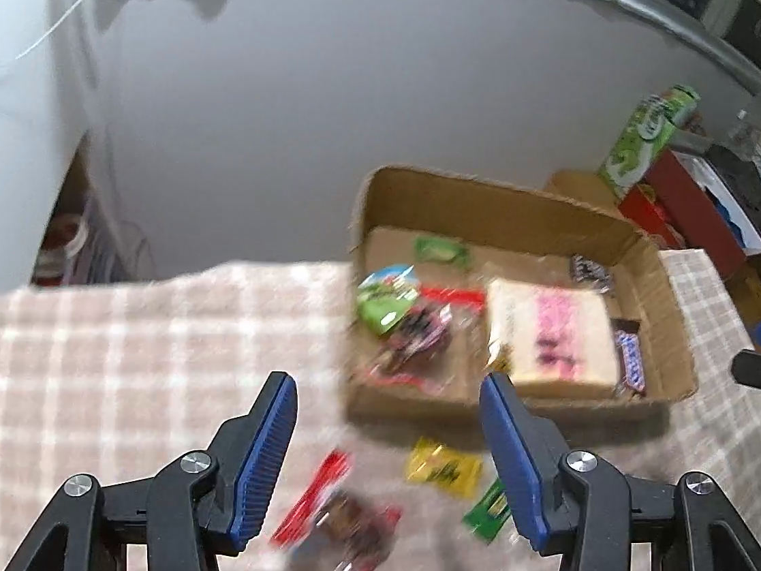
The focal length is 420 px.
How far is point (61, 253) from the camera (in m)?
0.522
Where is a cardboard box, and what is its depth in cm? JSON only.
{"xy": [519, 233], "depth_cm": 34.5}
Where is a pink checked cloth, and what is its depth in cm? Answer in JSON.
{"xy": [107, 383], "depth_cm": 22.3}
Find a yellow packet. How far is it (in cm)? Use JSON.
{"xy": [436, 463], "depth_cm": 23.7}
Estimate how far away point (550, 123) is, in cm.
78.6
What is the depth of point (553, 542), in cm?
6.2
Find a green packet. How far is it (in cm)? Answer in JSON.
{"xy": [432, 248], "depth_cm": 33.2}
